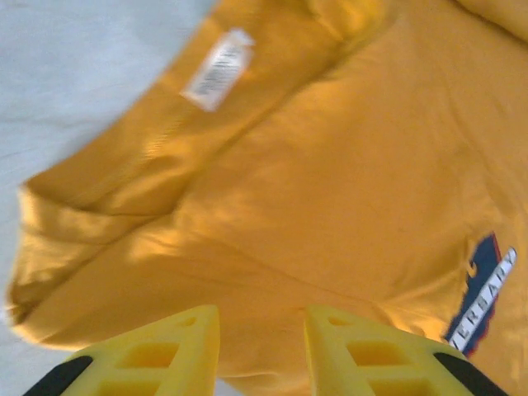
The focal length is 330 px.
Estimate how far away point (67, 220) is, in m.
0.151
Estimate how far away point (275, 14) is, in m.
0.179
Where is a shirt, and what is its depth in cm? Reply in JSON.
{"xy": [330, 165], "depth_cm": 19.7}
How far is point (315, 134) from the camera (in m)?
0.192
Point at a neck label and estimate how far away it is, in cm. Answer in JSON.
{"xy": [217, 68], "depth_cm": 17.1}
